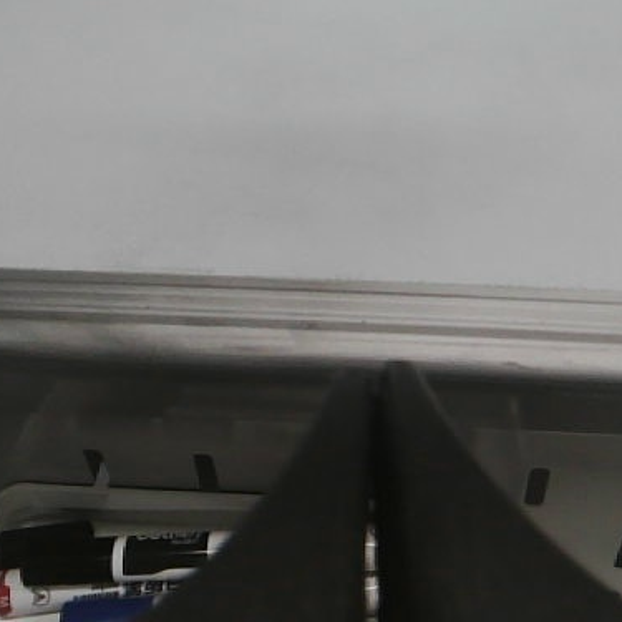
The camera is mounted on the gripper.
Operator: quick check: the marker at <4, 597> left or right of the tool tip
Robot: left
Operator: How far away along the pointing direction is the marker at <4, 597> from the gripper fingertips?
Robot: 11.7 cm
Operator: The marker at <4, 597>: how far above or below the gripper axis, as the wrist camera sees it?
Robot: down 15.1 cm
